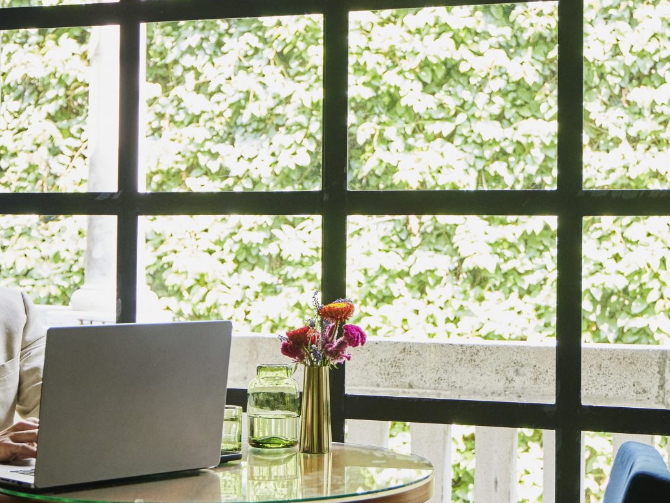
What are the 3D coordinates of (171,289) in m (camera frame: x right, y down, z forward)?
(-0.88, 0.21, 5.94)

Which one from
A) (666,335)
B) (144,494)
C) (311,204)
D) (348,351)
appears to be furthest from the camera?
(666,335)

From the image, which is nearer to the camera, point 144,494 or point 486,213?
point 144,494

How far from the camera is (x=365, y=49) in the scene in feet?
20.3

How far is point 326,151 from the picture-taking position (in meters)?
2.45

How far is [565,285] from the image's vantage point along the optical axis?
2245mm

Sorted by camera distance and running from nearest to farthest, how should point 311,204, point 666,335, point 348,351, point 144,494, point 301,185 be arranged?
point 144,494 < point 348,351 < point 311,204 < point 666,335 < point 301,185

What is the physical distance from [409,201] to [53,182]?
440 centimetres

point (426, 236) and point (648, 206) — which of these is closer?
point (648, 206)

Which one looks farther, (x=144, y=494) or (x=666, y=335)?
(x=666, y=335)

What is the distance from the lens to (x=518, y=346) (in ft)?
12.2

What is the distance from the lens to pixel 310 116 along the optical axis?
6.05m

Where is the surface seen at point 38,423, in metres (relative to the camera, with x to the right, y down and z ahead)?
(-0.46, 0.27, 1.72)

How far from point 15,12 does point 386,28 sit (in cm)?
356

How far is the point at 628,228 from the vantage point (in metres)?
5.44

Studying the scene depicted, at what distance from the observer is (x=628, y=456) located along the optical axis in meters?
1.76

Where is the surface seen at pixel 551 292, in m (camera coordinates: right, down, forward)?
(1.13, 0.21, 5.63)

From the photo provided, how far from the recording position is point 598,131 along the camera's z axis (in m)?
5.87

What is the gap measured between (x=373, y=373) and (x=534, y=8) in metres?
2.45

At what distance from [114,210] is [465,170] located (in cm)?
344

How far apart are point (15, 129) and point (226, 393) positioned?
433 centimetres

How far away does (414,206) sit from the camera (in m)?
2.38

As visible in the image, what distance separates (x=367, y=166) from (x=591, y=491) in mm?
2106
